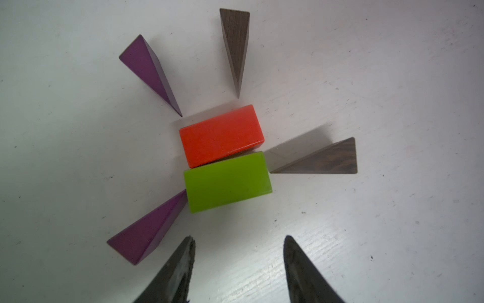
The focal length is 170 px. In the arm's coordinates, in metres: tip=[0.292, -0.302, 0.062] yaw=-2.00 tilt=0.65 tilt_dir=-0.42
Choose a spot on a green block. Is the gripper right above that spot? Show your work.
Green block: pixel (226, 180)
Going straight down, the gripper lands at: (240, 223)
Error right in the picture ≈ -0.009 m
Error up in the picture ≈ 0.033 m
Picture right, in the arm's axes = (cos(yaw), sin(yaw)) = (cos(-2.00), sin(-2.00)) = (-0.416, -0.909)
Picture up, in the arm's axes = (-sin(yaw), cos(yaw)) = (0.909, -0.416)
Move = error right · picture right + error up · picture up = -0.009 · (-0.416, -0.909) + 0.033 · (0.909, -0.416) = (0.034, -0.006) m
Goal = tip + move = (0.292, -0.302) + (0.034, -0.006) = (0.326, -0.308) m
Length of the move = √(0.034² + (-0.006)²) = 0.035 m
Lined up (within 0.02 m)? 0.035 ≥ 0.02, so no
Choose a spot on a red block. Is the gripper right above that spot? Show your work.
Red block: pixel (221, 136)
Going straight down, the gripper lands at: (240, 223)
Error right in the picture ≈ -0.013 m
Error up in the picture ≈ 0.064 m
Picture right, in the arm's axes = (cos(yaw), sin(yaw)) = (cos(-2.00), sin(-2.00)) = (-0.416, -0.909)
Picture up, in the arm's axes = (-sin(yaw), cos(yaw)) = (0.909, -0.416)
Move = error right · picture right + error up · picture up = -0.013 · (-0.416, -0.909) + 0.064 · (0.909, -0.416) = (0.064, -0.015) m
Goal = tip + move = (0.292, -0.302) + (0.064, -0.015) = (0.356, -0.317) m
Length of the move = √(0.064² + (-0.015)²) = 0.066 m
Lined up (within 0.02 m)? 0.066 ≥ 0.02, so no
